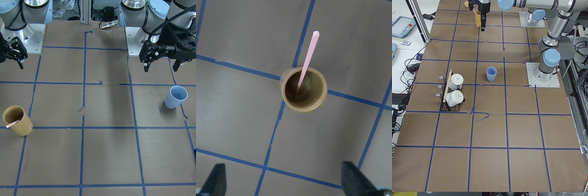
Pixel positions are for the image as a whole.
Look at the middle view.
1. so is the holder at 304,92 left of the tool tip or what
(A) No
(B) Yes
A
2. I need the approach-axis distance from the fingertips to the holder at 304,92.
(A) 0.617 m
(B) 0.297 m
B
